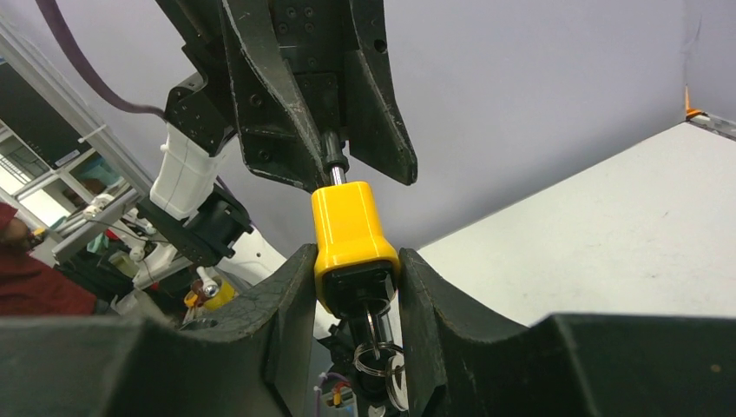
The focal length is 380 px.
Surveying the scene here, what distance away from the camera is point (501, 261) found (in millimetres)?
709

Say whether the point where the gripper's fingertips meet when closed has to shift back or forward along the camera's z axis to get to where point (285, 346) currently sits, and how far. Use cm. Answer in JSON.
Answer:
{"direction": "back", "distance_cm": 6.6}

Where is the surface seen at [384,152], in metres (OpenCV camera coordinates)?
(0.010, -0.028, 0.192)

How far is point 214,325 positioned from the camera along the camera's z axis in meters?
0.07

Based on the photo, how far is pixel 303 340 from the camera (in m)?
0.11

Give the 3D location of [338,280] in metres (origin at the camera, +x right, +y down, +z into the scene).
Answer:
(-0.009, 0.023, 0.120)

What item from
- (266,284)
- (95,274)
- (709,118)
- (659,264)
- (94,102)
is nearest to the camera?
(266,284)

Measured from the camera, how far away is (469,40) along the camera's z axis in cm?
67.0

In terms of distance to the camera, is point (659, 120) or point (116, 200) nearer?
point (659, 120)

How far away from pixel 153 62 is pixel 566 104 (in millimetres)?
772

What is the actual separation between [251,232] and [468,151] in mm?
472

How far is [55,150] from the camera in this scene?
0.78 metres

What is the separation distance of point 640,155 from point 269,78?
824 mm

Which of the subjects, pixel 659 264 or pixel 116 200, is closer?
pixel 659 264

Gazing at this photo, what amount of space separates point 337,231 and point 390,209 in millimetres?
714

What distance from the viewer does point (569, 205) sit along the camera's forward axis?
28.88 inches

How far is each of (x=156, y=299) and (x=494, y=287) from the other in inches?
88.29

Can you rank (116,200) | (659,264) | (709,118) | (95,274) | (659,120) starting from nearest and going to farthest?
(659,264), (709,118), (659,120), (116,200), (95,274)

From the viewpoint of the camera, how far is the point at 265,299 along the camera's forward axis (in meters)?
0.09

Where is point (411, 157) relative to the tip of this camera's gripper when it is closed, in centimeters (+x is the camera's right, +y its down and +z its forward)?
(2.4, -4.1, 2.4)

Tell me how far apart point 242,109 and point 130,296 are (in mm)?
2544

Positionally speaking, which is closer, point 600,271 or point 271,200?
point 600,271

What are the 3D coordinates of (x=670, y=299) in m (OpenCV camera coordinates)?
(0.424, 0.127, 0.517)

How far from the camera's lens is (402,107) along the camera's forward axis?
0.72m

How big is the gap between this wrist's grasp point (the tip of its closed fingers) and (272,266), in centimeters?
43.0

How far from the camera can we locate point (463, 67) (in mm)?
693

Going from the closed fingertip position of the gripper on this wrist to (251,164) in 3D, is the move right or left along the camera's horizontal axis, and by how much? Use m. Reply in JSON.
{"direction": "left", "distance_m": 0.061}
